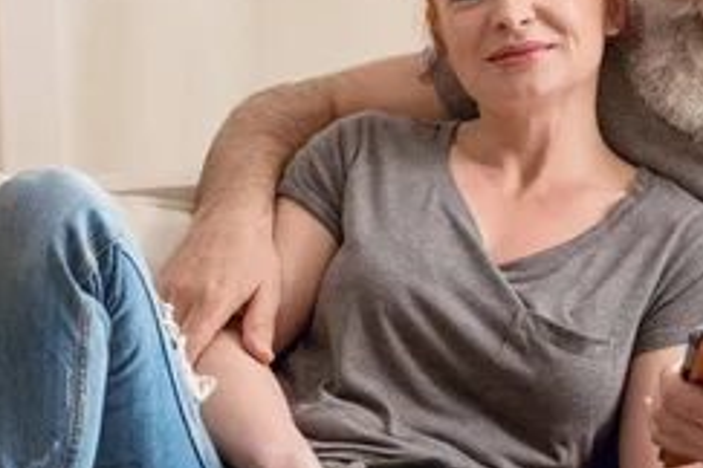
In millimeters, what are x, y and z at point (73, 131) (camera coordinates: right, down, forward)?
(-467, -173, 7277)

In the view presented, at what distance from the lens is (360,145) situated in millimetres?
4326

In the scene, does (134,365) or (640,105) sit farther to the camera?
(640,105)

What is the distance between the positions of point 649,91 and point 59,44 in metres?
3.02

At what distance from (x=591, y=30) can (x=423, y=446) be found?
482 millimetres

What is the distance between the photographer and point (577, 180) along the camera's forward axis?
4.25 meters

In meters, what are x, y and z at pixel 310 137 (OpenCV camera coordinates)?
(-0.04, -0.10, 4.50)

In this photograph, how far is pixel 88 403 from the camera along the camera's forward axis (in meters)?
3.59

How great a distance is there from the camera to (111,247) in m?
3.65

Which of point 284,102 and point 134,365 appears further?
point 284,102

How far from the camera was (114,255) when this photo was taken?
3.65m

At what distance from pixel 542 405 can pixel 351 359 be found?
0.20m

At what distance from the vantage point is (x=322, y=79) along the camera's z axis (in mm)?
4629

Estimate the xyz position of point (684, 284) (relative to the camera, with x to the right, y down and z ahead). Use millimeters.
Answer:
(318, 48, 4111)

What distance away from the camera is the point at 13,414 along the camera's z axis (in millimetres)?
3576

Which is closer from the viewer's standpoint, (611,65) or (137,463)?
(137,463)

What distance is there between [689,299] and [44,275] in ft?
2.50

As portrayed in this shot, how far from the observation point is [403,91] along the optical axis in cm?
451

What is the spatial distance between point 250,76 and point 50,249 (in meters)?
3.79

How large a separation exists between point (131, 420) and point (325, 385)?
423 mm

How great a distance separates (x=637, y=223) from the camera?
4.17 meters
